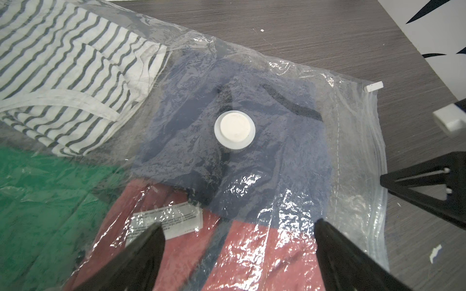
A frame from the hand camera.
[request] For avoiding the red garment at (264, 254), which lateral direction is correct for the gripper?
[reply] Left
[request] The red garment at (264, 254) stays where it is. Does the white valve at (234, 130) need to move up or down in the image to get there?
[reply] Down
